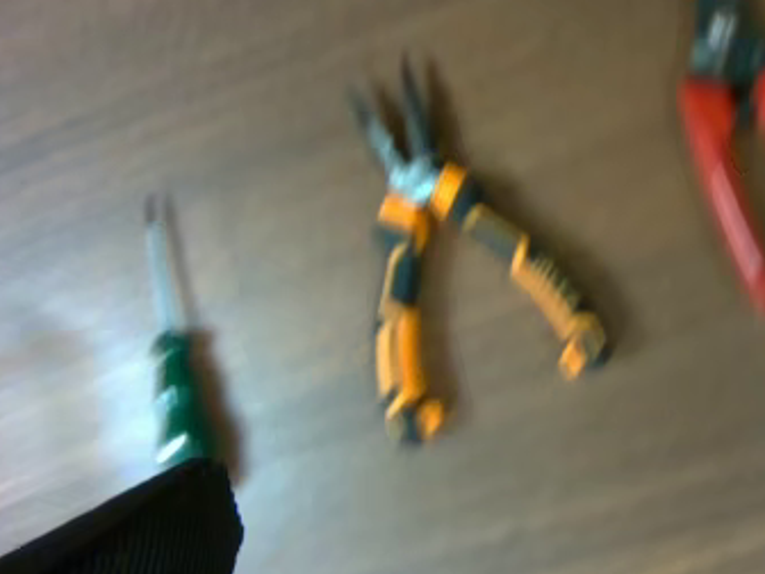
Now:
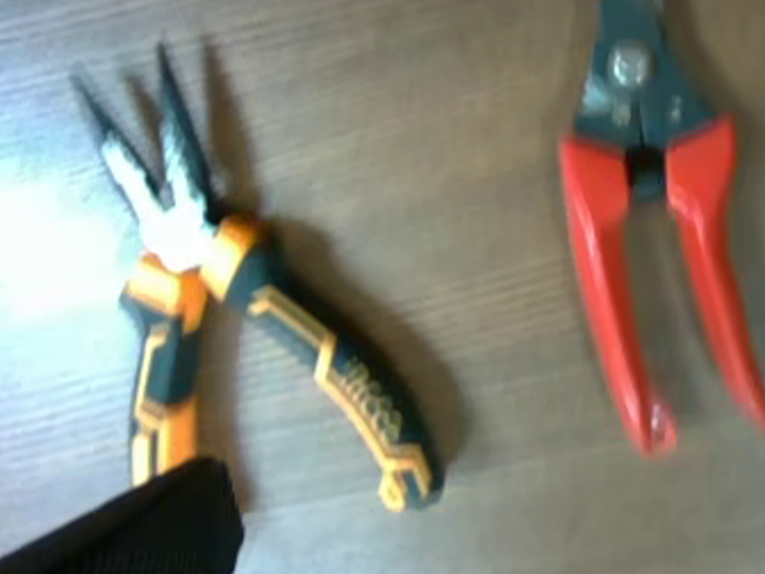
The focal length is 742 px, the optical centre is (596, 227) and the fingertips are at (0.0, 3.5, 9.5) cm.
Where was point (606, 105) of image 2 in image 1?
[709, 59]
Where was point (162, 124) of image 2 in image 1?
[403, 108]
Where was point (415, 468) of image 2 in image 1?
[591, 329]
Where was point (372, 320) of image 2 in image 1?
[552, 240]
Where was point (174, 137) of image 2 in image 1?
[410, 114]
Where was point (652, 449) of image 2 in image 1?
out of view
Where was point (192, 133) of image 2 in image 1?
[421, 113]
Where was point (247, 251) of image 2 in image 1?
[462, 181]
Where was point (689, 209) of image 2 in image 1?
out of view
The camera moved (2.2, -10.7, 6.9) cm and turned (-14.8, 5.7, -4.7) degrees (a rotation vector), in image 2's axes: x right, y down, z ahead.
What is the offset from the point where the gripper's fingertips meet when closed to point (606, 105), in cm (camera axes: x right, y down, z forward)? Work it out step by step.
Match in image 1: (709, 59)
Lens distortion: small
With the camera's turn undone = (709, 59) rotated by (14.8, -5.7, 4.7) degrees = (664, -149)
Shift in y = -149 − 105 = -254 px
Pixels from centre = -149 − 227 = -376 px
Depth = (focal length × move down − pixels from centre × move ahead) ÷ shift = (742 × (-10.7) − (-376) × 6.9) ÷ (-254) = (-7939.4 − (-2594.4)) ÷ (-254) = -5345 ÷ (-254) = 21.0 cm
Right of the camera = (x − centre x) × depth ÷ focal length = (606 − 596) × 21.0 ÷ 742 = 0.3 cm
Down from the camera = (y − centre y) × depth ÷ focal length = (105 − 227) × 21.0 ÷ 742 = -3.5 cm
From the fingertips = (right, down, depth) − fingertips = (0.3, -3.5, 21.0) − (0.0, 3.5, 9.5) = (0.3, -7.0, 11.5) cm
Is that point where the fingertips would close? no
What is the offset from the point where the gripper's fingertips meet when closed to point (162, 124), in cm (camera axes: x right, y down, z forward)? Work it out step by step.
Match in image 1: (403, 108)
Lens distortion: small
With the camera's turn undone = (403, 108) rotated by (14.8, -5.7, 4.7) degrees = (322, -131)
Shift in y = -131 − 124 = -255 px
Pixels from centre = -131 − 227 = -358 px
Depth = (focal length × move down − pixels from centre × move ahead) ÷ shift = (742 × (-10.7) − (-358) × 6.9) ÷ (-255) = (-7939.4 − (-2470.2)) ÷ (-255) = -5469.2 ÷ (-255) = 21.4 cm
Right of the camera = (x − centre x) × depth ÷ focal length = (162 − 596) × 21.4 ÷ 742 = -12.5 cm
Down from the camera = (y − centre y) × depth ÷ focal length = (124 − 227) × 21.4 ÷ 742 = -3.0 cm
From the fingertips = (right, down, depth) − fingertips = (-12.5, -3.0, 21.4) − (0.0, 3.5, 9.5) = (-12.5, -6.5, 11.9) cm
Is that point where the fingertips would close? no
